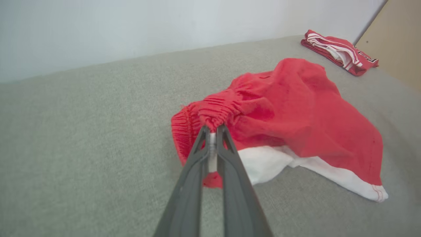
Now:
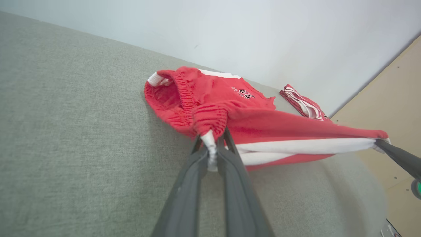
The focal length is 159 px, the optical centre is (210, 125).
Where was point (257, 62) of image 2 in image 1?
[263, 12]
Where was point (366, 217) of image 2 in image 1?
out of view
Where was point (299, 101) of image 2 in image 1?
[327, 47]
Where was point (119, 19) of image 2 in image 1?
[106, 30]
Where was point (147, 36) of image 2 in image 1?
[140, 36]
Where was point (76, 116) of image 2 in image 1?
[135, 180]
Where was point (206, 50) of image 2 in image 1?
[204, 23]
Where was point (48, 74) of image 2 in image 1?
[87, 145]
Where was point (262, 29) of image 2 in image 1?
out of view
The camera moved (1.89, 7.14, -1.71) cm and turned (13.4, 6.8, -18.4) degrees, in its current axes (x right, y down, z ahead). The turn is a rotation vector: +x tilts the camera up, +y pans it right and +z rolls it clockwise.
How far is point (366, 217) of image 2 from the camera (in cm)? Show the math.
Same point in image 1: out of view, so can't triangulate
Depth by eye ≈ 28.4 cm
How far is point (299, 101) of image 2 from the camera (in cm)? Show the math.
Same point in image 1: (327, 47)
Lens distortion: small
Without the rotation = (327, 47) rotated by (-13.4, -6.8, 18.4) degrees = (306, 124)
Disparity in y = 124 - 101 = 23 px
Pixels from centre = 124 - 125 = -1 px
Depth = (focal length × move down - pixels from centre × move ahead) / disparity = (159 × 7.14 - (-1) × (-1.71)) / 23 = (1135.26 - 1.71) / 23 = 1133.55 / 23 = 49.3 cm
